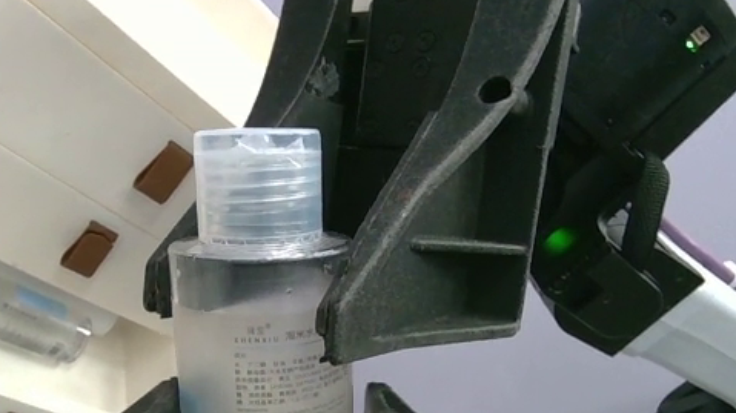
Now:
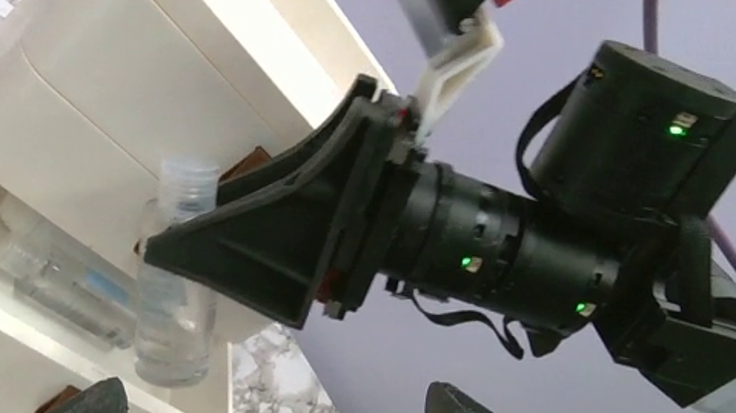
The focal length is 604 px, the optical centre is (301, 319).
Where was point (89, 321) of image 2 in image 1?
[29, 340]
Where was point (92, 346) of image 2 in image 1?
[37, 365]
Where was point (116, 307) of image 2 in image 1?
[54, 322]
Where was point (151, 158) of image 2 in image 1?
[60, 167]
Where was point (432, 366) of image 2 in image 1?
hidden
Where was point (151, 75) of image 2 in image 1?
[42, 81]
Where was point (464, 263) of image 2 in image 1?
hidden
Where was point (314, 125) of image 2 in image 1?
[223, 111]
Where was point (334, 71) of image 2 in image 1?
[248, 49]
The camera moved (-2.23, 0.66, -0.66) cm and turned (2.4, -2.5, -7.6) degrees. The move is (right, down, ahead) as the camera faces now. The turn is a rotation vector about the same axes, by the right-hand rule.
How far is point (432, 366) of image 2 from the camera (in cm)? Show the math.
Match in image 1: hidden, so can't triangulate
Depth ≈ 77.4 cm
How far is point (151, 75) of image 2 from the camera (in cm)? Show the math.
Match in image 1: (42, 81)
Lens distortion: small
Corrected for the turn = (42, 81) rotated by (-2.4, 2.5, 7.6) degrees = (107, 84)
Parallax in x = 107 − 151 = -44 px
Pixels from centre = 107 − 301 = -194 px
Depth = (focal length × move right − pixels from centre × move ahead) / parallax = (604 × (-2.23) − (-194) × (-0.66)) / (-44) = (-1346.92 − 128.04) / (-44) = -1474.96 / (-44) = 33.5 cm
